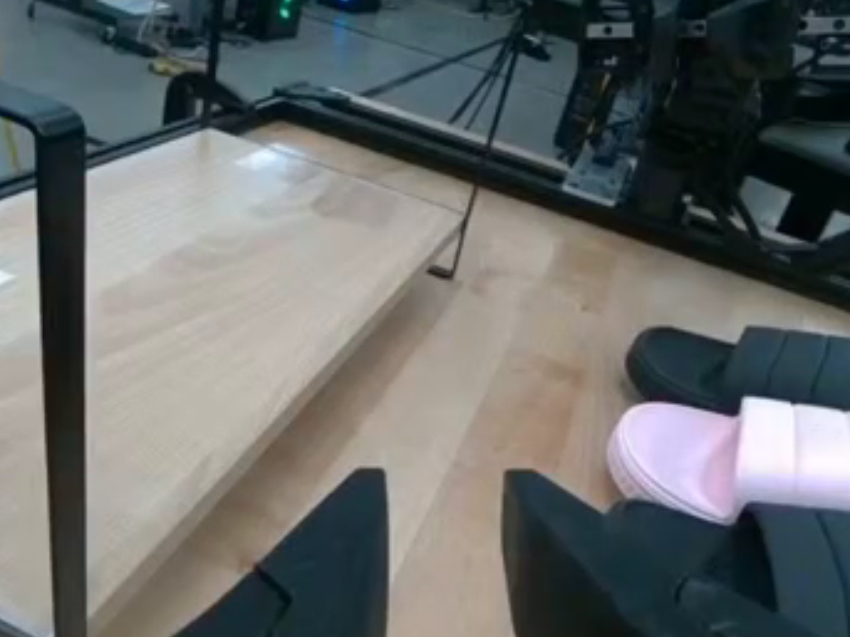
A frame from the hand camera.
Is the black slide at (806,368) beyond where the jaws end up after a 20 centimetres advance along their pointing direction? Yes or no?
=> Yes.
Am I to the right of the black slide at (806,368), meaning I should slide left? Yes or no?
=> No.
Please estimate the fingertips' distance from the shelved pink slide at (796,454).
=> 29.3 centimetres.
